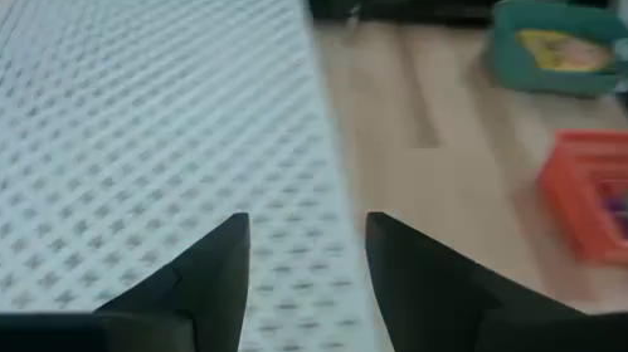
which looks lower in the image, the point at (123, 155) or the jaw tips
The jaw tips are lower in the image.
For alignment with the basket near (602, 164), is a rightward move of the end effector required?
Yes
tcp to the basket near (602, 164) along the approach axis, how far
Roughly 26.3 centimetres ahead of the tips.
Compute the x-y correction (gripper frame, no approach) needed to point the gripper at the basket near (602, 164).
You'd move 29.9 centimetres right and 8.1 centimetres down.
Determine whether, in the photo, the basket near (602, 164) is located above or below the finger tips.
In the photo, the basket near (602, 164) is above the finger tips.
